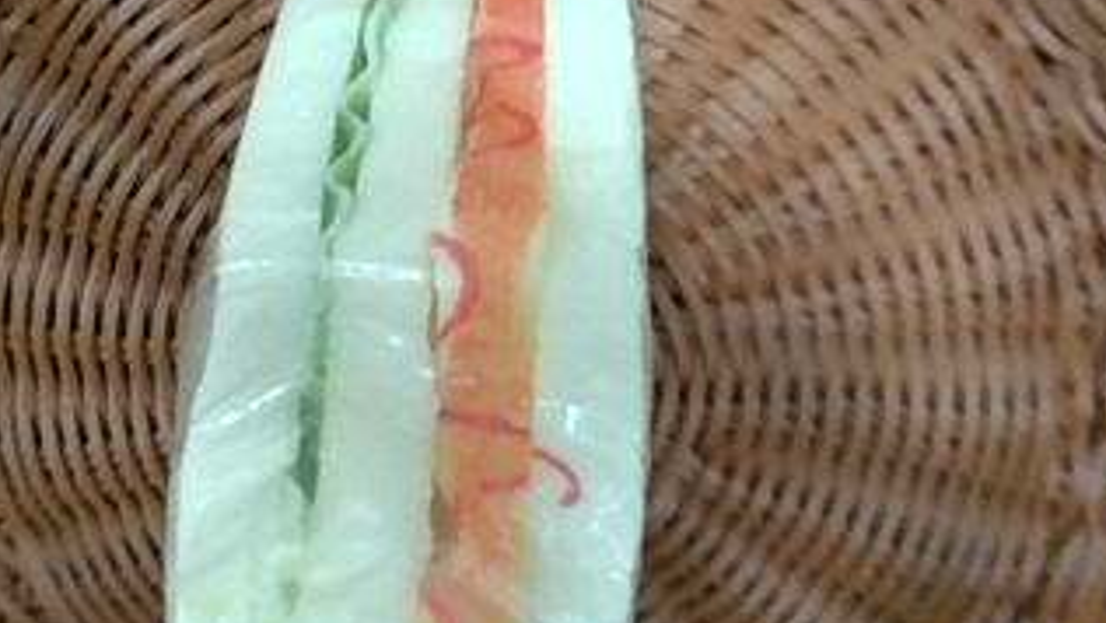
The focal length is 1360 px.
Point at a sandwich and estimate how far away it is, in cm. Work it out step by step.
Position in the image: (414, 516)
Opposite edges: (169, 529), (637, 558)
Apparent size = √((637 − 169)² + (558 − 529)²) = 469 px
True size ≈ 5.1 cm
Distance from the camera = focal length × true size / apparent size = 1360 × 5.1 / 469 = 14.8 cm
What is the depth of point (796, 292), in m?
0.242
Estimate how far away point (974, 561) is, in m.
0.251
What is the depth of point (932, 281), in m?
0.238
